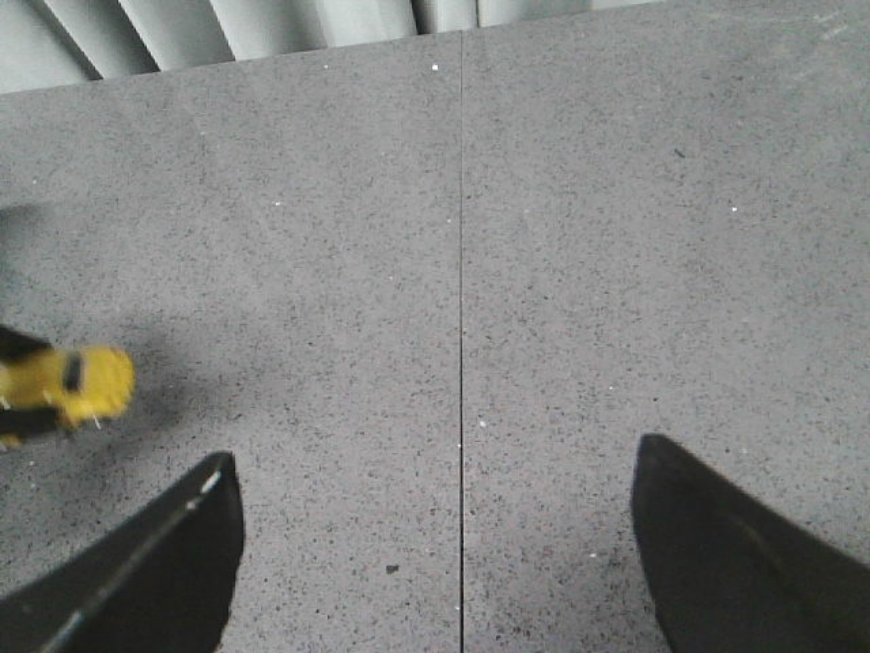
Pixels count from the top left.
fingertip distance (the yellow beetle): 34.4 centimetres
